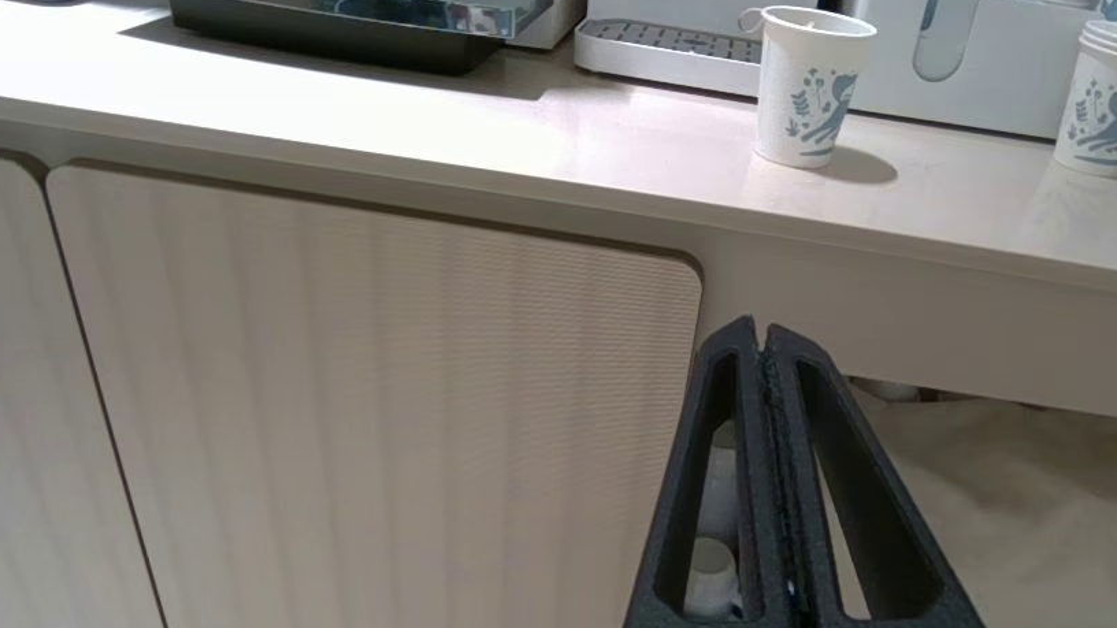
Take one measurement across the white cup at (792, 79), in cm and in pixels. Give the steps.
True size ~ 10.5 cm
Opposite edges: (771, 159), (812, 9)
Size in the image = sqrt((812 - 771)**2 + (159 - 9)**2) = 156 px
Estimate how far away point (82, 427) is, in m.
0.632
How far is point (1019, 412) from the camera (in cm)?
87.0
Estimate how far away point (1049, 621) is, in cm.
81.8
